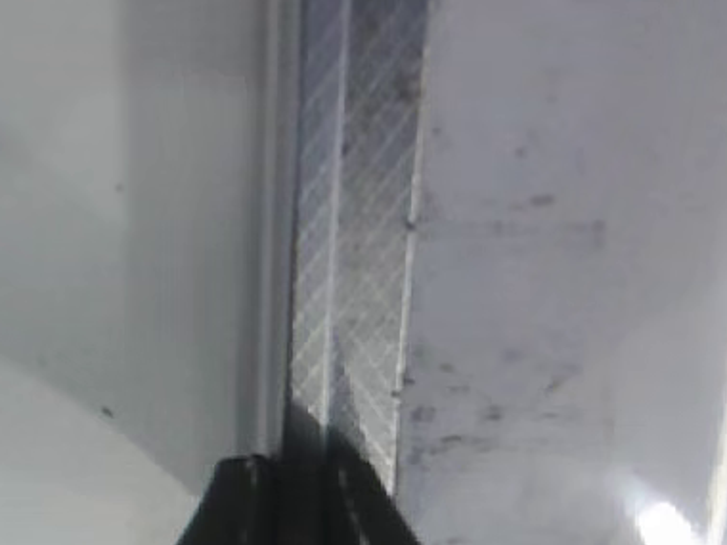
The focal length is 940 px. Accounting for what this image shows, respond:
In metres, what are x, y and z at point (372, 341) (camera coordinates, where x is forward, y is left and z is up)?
(0.126, -0.001, -0.009)

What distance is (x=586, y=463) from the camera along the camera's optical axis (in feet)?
0.474

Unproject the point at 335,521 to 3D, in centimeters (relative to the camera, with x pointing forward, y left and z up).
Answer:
(9.9, 0.3, -2.6)

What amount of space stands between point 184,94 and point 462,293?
4.5 centimetres

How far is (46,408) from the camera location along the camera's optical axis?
0.407ft

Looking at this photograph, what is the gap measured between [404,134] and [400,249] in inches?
0.59

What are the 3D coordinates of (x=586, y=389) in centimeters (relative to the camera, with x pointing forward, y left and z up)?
(14.0, -3.2, -1.7)

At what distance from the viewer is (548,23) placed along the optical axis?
122 millimetres

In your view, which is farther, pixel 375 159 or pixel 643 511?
pixel 643 511

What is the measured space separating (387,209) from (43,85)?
1.79 inches

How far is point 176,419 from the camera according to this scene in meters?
0.131

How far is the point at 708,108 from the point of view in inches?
5.23

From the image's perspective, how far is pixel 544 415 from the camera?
0.139m

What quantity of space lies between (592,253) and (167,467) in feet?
0.219

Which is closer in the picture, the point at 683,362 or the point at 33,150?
the point at 33,150

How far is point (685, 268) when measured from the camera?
14.0cm

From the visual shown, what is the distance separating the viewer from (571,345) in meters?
0.137

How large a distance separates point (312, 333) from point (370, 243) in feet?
0.046

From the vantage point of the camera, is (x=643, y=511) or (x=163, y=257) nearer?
(x=163, y=257)

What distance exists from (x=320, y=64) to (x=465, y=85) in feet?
0.062

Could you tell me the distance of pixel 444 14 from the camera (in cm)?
11.7
